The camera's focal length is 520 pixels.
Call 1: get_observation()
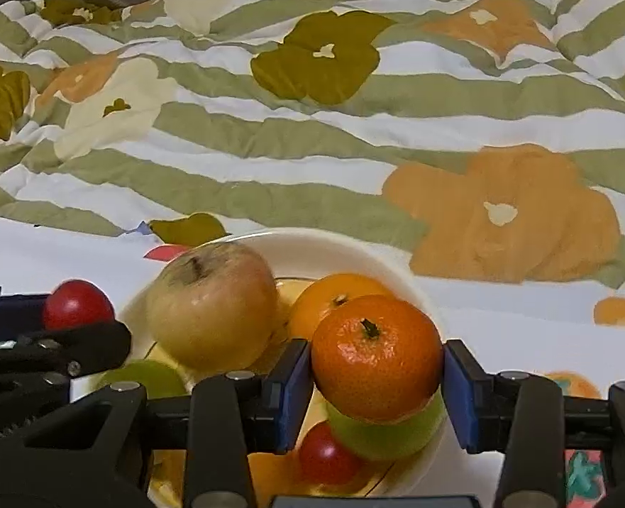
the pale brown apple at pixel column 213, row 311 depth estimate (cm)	25.8
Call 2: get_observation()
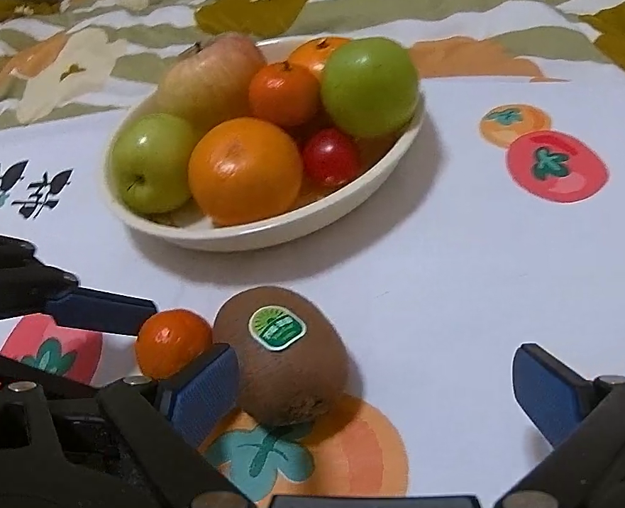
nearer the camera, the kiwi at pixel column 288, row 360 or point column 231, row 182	kiwi at pixel column 288, row 360
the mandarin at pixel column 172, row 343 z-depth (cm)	20.9
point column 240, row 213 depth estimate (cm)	25.7
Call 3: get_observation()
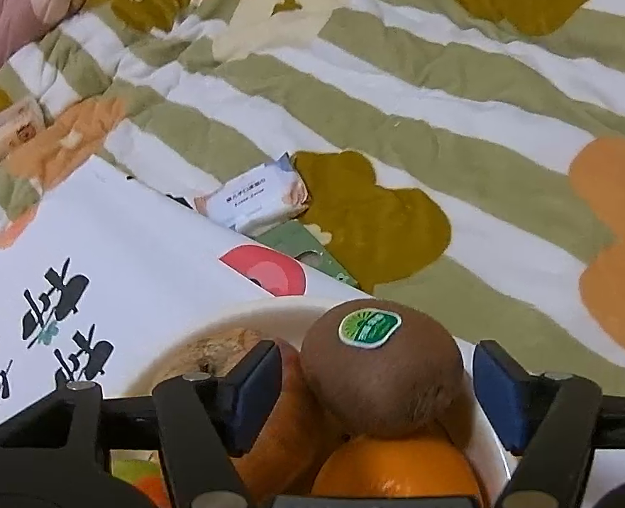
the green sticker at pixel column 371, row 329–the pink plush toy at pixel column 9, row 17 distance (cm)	114.8
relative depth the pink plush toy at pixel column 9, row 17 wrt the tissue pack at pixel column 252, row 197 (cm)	33.5
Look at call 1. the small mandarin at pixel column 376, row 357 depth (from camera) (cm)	12.6
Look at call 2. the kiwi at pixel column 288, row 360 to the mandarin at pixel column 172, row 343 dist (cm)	5.3
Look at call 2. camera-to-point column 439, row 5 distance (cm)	74.4
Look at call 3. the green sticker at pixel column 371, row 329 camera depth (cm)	17.6
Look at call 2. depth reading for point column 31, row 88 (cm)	94.5
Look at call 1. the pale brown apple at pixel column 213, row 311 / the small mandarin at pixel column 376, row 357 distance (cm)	14.7
